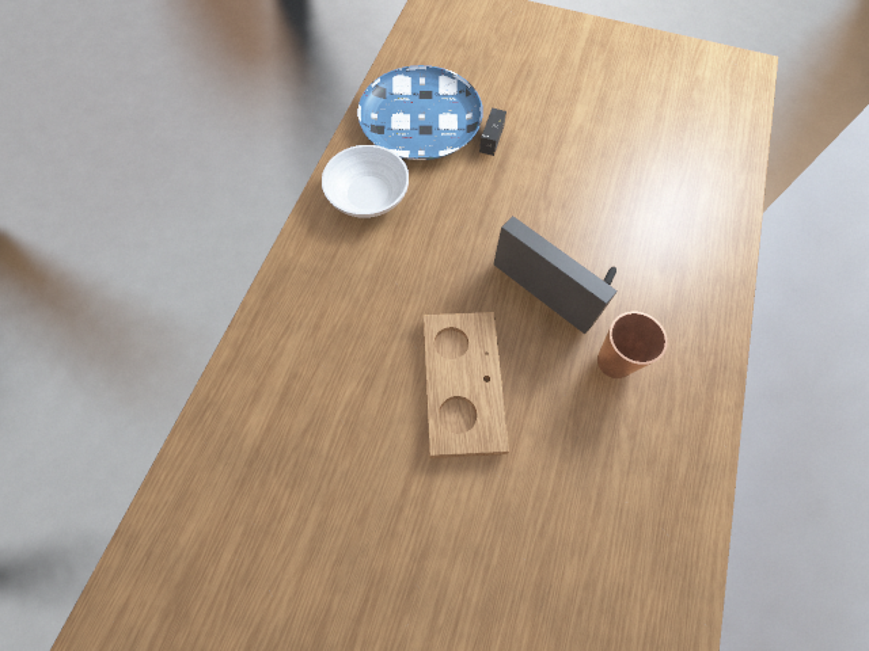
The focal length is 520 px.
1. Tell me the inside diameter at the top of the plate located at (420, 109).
21 cm
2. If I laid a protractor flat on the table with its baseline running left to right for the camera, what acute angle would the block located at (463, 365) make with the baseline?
87 degrees
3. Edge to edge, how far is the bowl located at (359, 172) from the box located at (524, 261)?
17 cm
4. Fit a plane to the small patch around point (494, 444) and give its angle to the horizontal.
1 degree
